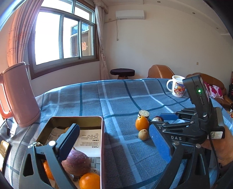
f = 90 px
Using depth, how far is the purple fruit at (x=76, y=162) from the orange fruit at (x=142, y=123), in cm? 16.3 centimeters
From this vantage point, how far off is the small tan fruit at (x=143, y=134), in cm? 18.1 centimeters
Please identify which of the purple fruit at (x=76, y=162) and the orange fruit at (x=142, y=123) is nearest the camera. the purple fruit
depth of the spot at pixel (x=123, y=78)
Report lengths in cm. 206.8 centimeters
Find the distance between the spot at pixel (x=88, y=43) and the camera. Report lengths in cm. 182.5 centimeters
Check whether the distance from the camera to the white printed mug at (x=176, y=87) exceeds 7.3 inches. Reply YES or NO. YES
